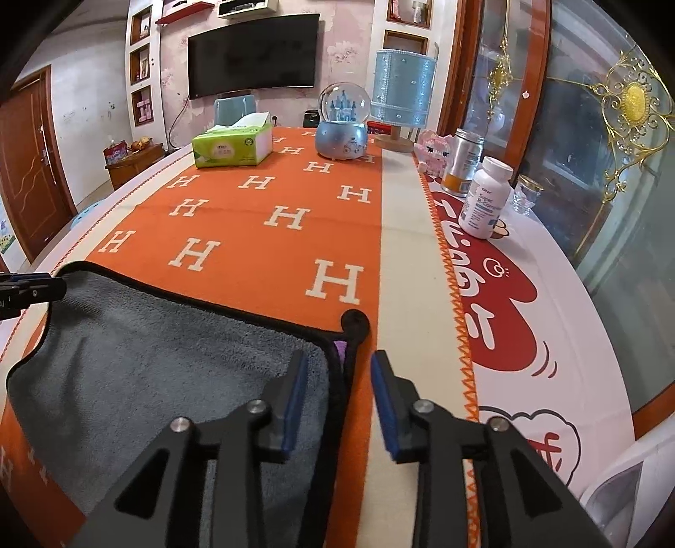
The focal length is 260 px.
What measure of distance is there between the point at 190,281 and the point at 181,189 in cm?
23.8

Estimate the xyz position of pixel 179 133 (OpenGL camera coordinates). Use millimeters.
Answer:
(-1491, 1463, -1738)

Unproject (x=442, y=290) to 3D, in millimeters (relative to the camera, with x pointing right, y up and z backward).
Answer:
(95, 0, -223)

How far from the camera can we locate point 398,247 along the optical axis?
0.857 feet

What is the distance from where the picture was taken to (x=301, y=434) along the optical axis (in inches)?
4.99

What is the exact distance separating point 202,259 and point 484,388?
0.890 ft

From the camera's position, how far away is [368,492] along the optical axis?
11.0 cm

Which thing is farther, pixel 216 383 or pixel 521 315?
pixel 521 315

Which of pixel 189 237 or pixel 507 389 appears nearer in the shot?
pixel 507 389

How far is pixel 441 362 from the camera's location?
0.172m

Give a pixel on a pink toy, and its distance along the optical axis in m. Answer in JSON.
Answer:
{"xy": [434, 152], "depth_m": 0.413}

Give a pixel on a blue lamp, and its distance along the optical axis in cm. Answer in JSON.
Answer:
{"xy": [402, 97], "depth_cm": 42.5}

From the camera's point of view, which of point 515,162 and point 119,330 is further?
point 515,162

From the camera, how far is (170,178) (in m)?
0.377

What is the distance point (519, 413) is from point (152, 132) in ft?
9.462

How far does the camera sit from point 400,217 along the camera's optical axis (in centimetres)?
30.6

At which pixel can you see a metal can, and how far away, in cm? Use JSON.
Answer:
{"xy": [462, 165], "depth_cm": 35.3}

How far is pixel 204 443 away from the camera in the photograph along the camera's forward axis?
63 millimetres

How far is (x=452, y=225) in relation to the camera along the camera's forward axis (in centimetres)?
31.4

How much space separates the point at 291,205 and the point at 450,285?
0.681ft

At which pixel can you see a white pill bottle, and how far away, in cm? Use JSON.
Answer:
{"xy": [484, 197], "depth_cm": 26.0}
